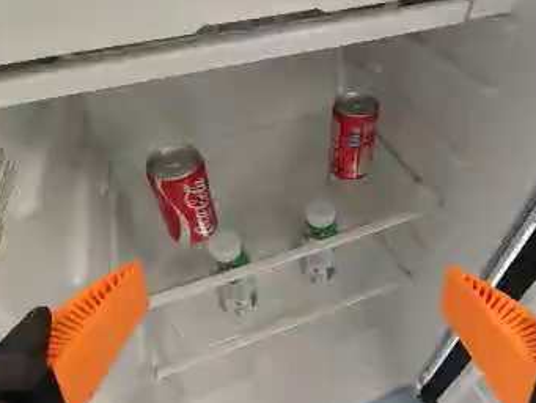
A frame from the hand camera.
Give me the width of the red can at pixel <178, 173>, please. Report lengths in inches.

2.1 in

